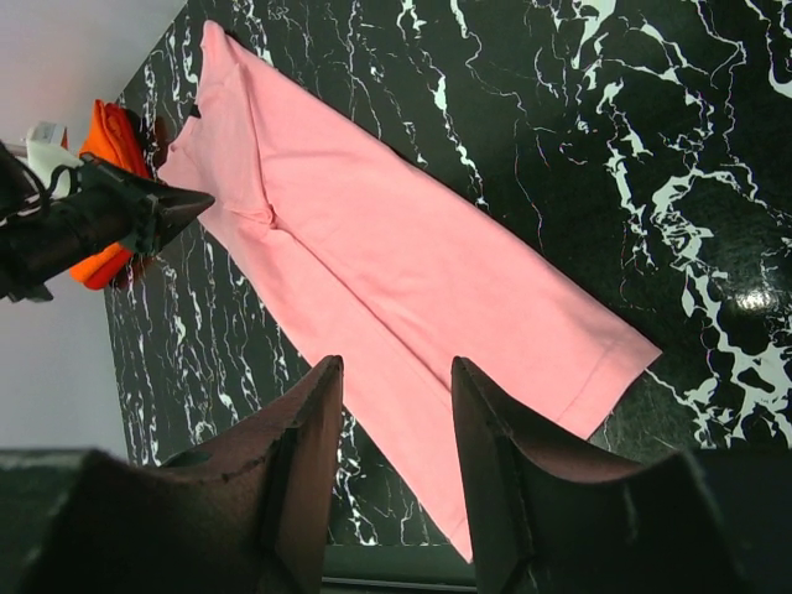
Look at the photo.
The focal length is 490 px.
How much further along its pointing direction must the tool tip go to reach the level of the pink cloth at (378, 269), in cm? Digits only. 22.2
right shift needed to reach the pink cloth? Write 1 for yes and 0 for no. 0
